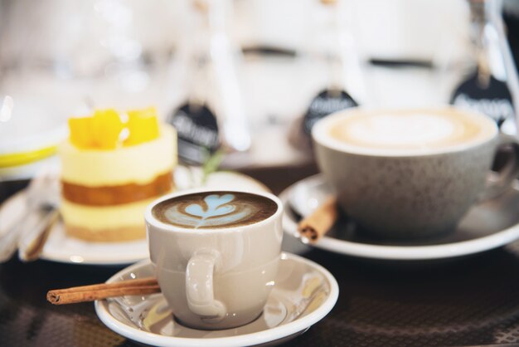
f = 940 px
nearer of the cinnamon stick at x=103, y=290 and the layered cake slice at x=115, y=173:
cinnamon stick
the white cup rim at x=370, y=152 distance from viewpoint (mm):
509
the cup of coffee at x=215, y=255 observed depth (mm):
426
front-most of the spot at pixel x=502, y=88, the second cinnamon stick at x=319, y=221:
second cinnamon stick at x=319, y=221
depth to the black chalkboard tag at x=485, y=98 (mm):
698
